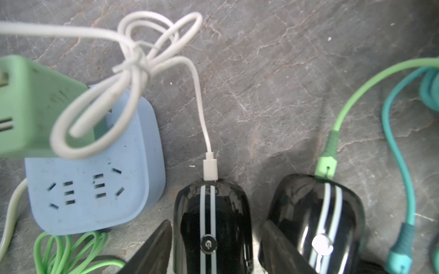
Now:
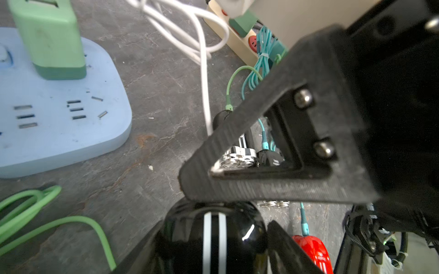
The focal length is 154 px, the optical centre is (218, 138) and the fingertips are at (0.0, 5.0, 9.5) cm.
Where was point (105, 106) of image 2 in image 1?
[123, 181]
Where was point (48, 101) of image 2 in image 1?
[81, 176]
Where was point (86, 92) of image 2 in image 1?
[108, 164]
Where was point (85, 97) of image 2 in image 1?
[106, 171]
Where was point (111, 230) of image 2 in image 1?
out of view
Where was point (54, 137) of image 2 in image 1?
[83, 216]
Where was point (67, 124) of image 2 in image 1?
[92, 203]
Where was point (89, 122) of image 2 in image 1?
[107, 202]
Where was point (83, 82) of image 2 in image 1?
[106, 149]
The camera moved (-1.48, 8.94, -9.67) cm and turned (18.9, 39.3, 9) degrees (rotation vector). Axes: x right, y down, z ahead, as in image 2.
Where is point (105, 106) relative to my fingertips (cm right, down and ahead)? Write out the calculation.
In image 1: (123, 181)
Lens distortion: small
Corrected for the turn = (123, 181) rotated by (-18.9, -39.3, -9) degrees = (-375, 514)
Parallax in x = -375 - 105 = -480 px
Pixels from centre = -375 - 218 = -593 px
Depth = (focal length · move right - pixels from centre · move ahead) / parallax = (154 · (-1.48) - (-593) · (-9.67)) / (-480) = (-227.92 - 5734.31) / (-480) = -5962.23 / (-480) = 12.4 cm
Right of the camera ≈ -9.1 cm
Down from the camera ≈ -2.4 cm
From the fingertips = (right, down, depth) - fingertips = (-9.1, -2.4, 12.4) - (0.0, 5.0, 9.5) = (-9.1, -7.4, 2.9) cm
If I closed now, would that point be between the fingertips? no
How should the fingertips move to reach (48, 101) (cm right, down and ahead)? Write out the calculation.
In image 1: (81, 176)
Lens distortion: small
Corrected for the turn = (81, 176) rotated by (-18.9, -39.3, -9) degrees = (-1828, 1167)
Parallax in x = -1828 - 48 = -1876 px
Pixels from centre = -1828 - 218 = -2046 px
Depth = (focal length · move right - pixels from centre · move ahead) / parallax = (154 · (-1.48) - (-2046) · (-9.67)) / (-1876) = (-227.92 - 19784.82) / (-1876) = -20012.74 / (-1876) = 10.7 cm
Right of the camera = (x - centre x) · depth / focal length = (48 - 218) · 10.7 / 154 = -11.8 cm
Down from the camera = (y - centre y) · depth / focal length = (101 - 138) · 10.7 / 154 = -2.6 cm
From the fingertips = (right, down, depth) - fingertips = (-11.8, -2.6, 10.7) - (0.0, 5.0, 9.5) = (-11.8, -7.6, 1.2) cm
If I closed now, would that point be between the fingertips? no
